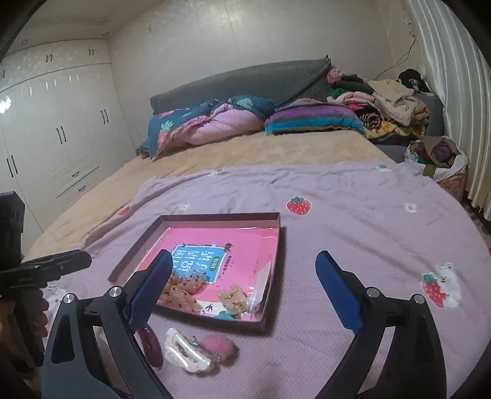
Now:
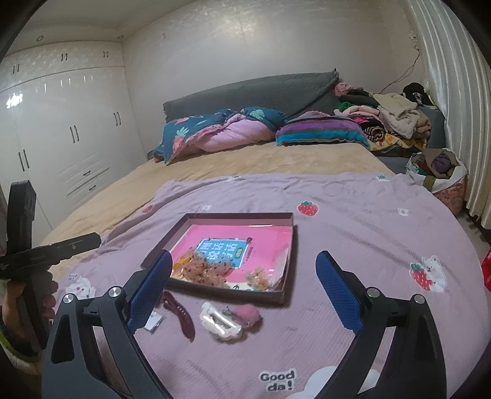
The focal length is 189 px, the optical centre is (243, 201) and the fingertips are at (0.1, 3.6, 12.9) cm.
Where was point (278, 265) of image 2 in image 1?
[259, 281]
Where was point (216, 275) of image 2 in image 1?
[184, 294]
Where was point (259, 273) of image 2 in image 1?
[234, 294]
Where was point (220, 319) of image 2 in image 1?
[187, 350]
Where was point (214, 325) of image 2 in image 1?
[178, 358]
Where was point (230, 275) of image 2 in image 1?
[203, 292]
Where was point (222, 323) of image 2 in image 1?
[189, 355]
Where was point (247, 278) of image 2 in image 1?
[221, 297]
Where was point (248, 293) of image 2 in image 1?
[218, 320]
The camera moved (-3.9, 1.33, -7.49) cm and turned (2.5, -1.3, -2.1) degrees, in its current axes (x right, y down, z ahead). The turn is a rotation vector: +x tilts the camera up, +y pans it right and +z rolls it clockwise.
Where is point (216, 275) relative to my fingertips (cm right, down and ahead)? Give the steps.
Match in image 1: (184, 294)
Lens distortion: too large to triangulate
Depth ≈ 31.9 cm
Right of the camera ≈ -4.9 cm
Down from the camera ≈ 13.2 cm
From the fingertips = (right, down, depth) − fingertips = (-4.9, 13.2, 31.9) − (0.1, 3.6, 12.9) = (-5.0, 9.6, 19.0) cm
Would the fingertips close on that exact spot? no
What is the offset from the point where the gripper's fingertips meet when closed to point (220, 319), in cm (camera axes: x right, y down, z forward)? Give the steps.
Match in image 1: (187, 350)
Lens distortion: too large to triangulate
Depth ≈ 23.9 cm
Right of the camera ≈ -3.4 cm
Down from the camera ≈ 17.6 cm
From the fingertips = (right, down, depth) − fingertips = (-3.4, 17.6, 23.9) − (0.1, 3.6, 12.9) = (-3.5, 14.0, 11.0) cm
Would the fingertips close on that exact spot? no
